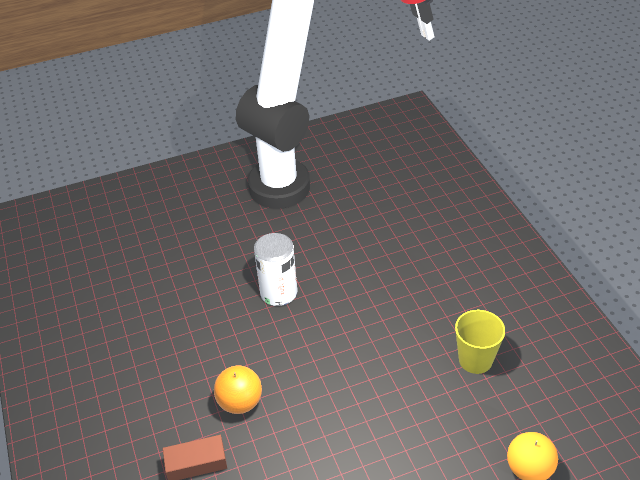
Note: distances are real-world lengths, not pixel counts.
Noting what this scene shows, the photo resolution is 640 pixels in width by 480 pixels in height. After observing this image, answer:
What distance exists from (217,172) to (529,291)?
673 millimetres

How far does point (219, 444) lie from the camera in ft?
4.140

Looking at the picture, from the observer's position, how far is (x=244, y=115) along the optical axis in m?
1.555

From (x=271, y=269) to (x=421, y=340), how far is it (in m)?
0.277

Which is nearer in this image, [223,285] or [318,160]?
[223,285]

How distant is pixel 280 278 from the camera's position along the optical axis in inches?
56.34

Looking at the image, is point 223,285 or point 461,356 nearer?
point 461,356

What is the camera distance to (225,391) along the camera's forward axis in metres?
1.291

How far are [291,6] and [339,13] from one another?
7.177 ft

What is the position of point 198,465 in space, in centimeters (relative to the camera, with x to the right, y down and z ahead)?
(-17.8, 33.0, 124.1)

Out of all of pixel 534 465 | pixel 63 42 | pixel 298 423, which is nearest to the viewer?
pixel 534 465

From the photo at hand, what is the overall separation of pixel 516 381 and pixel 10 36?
2.640m

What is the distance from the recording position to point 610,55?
3.248 m

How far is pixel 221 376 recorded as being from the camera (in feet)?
4.292

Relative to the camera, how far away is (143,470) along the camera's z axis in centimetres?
127.0

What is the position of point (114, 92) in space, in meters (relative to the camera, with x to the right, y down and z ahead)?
(-0.779, -0.559, 3.218)

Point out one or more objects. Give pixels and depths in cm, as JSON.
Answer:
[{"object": "block", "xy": [194, 458], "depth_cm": 124.7}]

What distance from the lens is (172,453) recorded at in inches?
49.39
